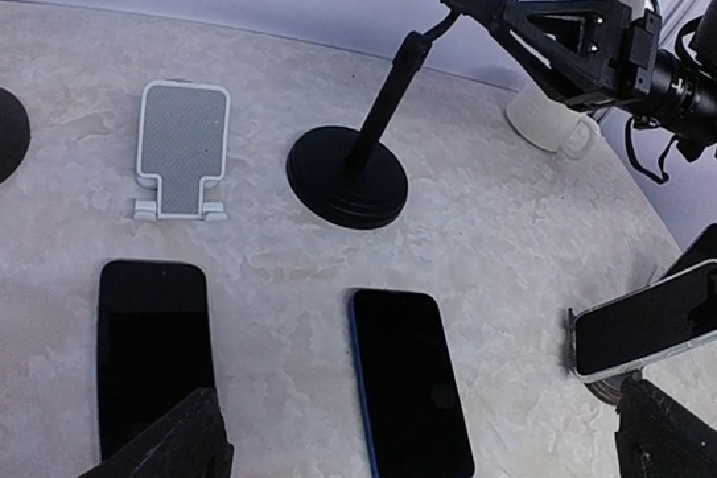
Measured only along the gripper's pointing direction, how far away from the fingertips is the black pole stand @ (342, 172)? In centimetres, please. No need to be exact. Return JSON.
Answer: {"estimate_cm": 30}
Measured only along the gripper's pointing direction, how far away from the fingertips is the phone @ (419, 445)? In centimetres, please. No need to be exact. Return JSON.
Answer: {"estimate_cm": 10}
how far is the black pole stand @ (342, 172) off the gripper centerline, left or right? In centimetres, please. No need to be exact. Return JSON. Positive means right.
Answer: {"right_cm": -6}
